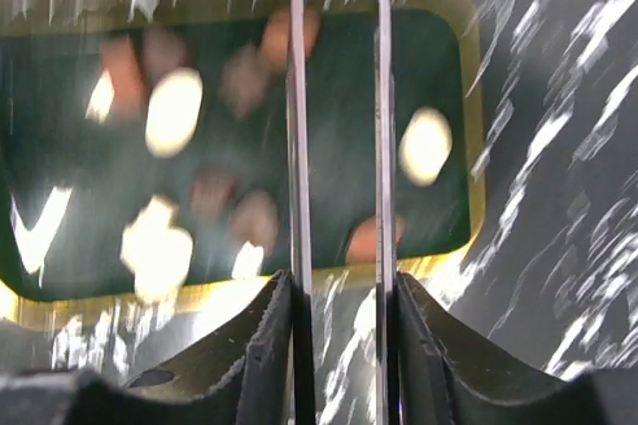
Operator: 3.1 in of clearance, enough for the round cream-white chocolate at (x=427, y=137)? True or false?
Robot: True
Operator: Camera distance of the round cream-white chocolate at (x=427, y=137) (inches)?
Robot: 13.8 in
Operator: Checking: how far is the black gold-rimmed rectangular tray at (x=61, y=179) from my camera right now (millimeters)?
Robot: 321 mm
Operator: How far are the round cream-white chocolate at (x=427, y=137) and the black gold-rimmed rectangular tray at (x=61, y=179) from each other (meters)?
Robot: 0.241 m
